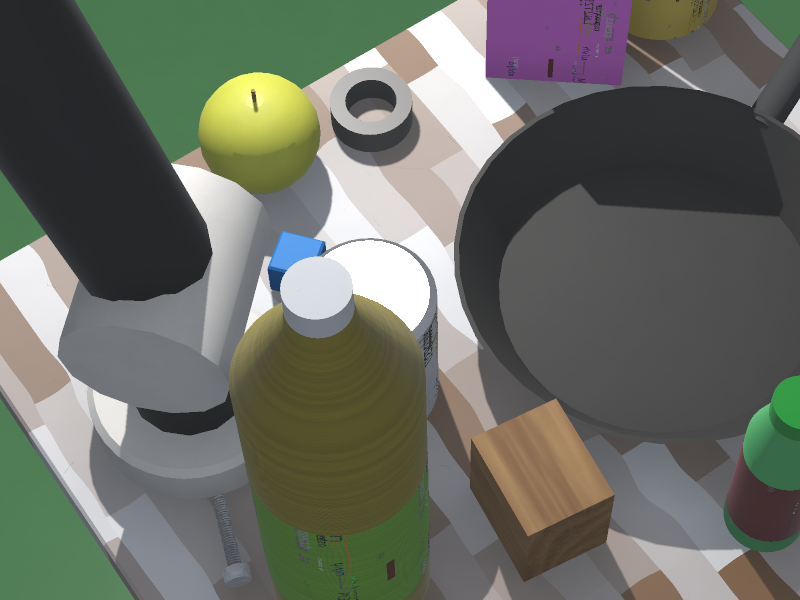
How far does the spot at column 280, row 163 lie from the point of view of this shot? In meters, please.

1.140 m

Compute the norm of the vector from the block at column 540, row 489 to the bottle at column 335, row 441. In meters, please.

0.213 m

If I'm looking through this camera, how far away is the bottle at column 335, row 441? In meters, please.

0.831 m

